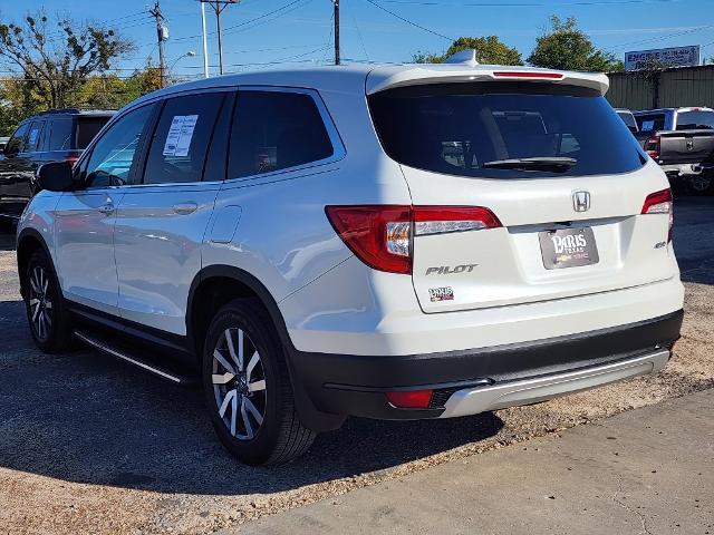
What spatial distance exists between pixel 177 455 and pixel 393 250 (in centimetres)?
170

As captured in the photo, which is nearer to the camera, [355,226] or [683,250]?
[355,226]

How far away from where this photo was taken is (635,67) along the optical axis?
50.5 meters

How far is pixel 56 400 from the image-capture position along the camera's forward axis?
500cm

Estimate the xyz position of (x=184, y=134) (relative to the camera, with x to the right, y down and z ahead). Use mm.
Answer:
(-928, -718, 4523)

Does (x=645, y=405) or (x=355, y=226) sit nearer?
(x=355, y=226)

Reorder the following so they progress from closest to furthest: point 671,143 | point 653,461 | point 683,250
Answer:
point 653,461, point 683,250, point 671,143

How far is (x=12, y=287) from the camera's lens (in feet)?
29.3

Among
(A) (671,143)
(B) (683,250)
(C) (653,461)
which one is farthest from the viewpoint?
(A) (671,143)

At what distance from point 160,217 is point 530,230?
2.01 metres

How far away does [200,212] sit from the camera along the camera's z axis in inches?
161

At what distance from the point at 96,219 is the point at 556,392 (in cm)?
304

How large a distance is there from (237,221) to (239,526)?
4.34 ft

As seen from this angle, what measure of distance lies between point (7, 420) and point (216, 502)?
1721mm

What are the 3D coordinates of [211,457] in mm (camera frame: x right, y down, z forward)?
(-707, 924, 4078)

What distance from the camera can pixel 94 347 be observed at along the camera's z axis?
17.0 ft

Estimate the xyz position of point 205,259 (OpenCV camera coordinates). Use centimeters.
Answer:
(-72, -4, 398)

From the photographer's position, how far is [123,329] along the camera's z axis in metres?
4.95

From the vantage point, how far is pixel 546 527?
10.8 ft

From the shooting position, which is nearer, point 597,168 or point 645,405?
point 597,168

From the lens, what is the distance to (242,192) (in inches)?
151

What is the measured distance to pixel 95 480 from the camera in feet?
12.5

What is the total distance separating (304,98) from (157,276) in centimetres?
133
